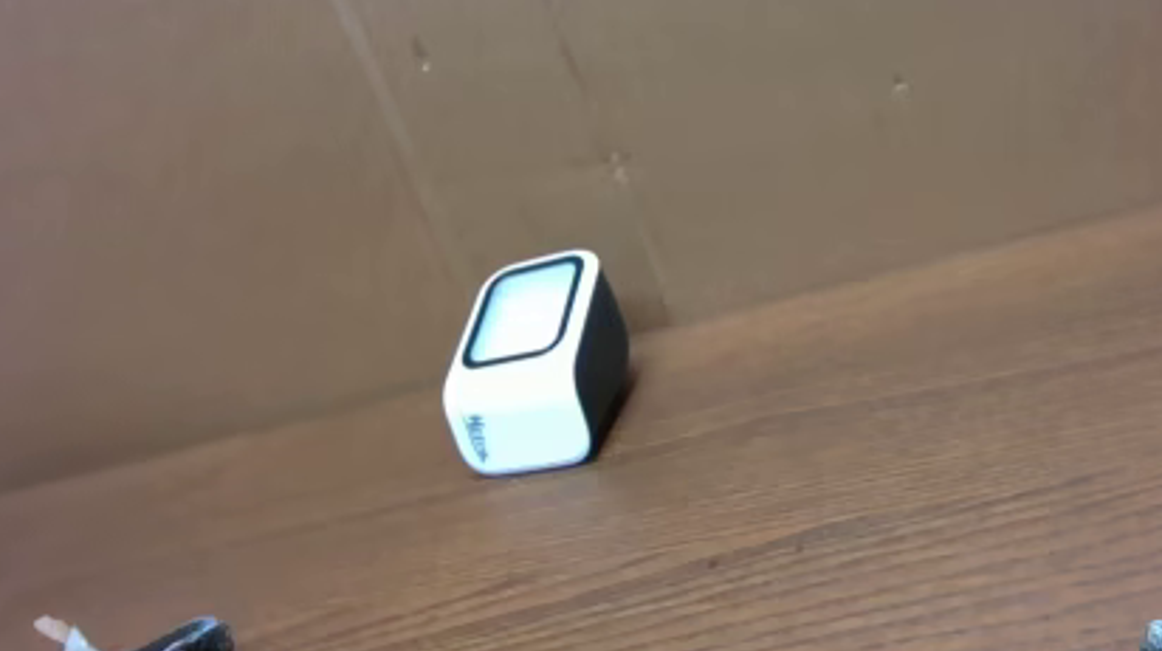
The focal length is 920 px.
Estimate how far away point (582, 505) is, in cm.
49.0
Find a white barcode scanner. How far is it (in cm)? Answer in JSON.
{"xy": [534, 384], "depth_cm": 51.4}
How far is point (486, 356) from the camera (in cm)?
54.6
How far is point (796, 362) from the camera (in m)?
0.55
